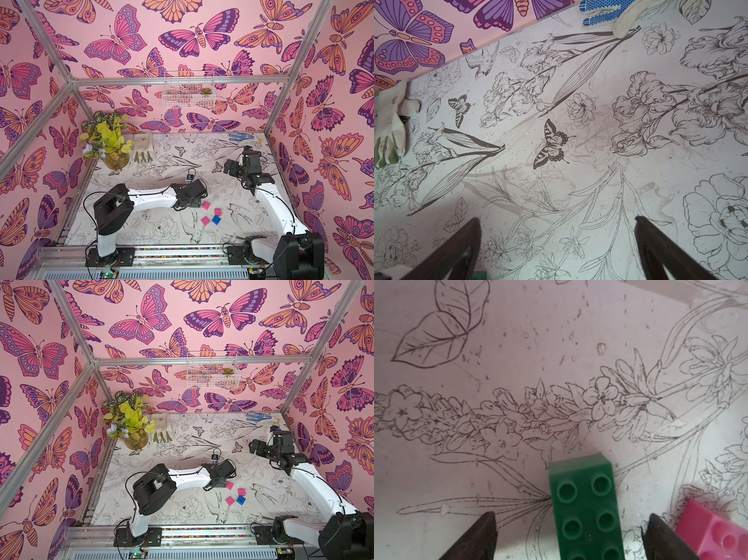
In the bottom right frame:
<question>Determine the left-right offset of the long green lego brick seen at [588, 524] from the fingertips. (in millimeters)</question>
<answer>right by 7 mm</answer>
